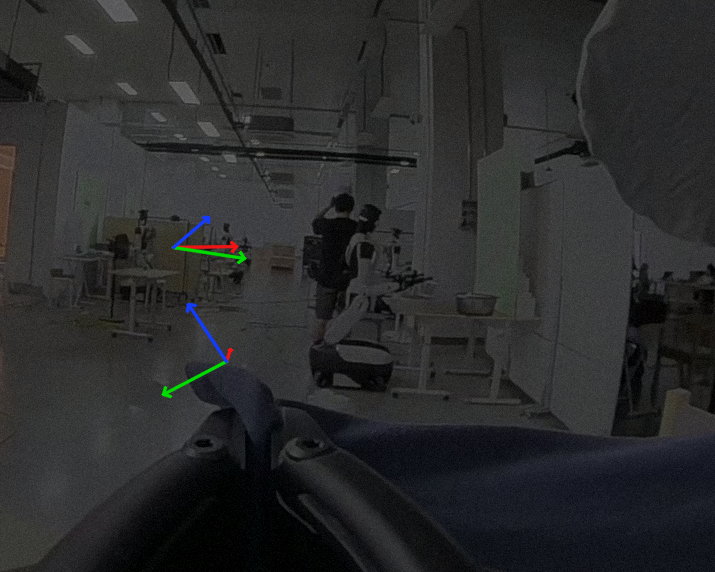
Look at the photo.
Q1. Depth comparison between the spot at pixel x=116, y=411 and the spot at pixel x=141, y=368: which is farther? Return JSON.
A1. {"value": "spot at pixel x=141, y=368"}

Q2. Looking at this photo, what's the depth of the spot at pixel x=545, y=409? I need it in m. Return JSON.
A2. {"value_m": 3.72}

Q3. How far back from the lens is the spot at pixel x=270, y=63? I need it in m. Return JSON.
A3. {"value_m": 7.74}

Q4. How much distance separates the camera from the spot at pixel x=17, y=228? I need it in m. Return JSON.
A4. {"value_m": 5.94}

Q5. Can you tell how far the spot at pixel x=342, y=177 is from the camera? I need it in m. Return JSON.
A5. {"value_m": 7.66}

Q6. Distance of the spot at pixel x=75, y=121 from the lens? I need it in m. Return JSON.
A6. {"value_m": 6.17}

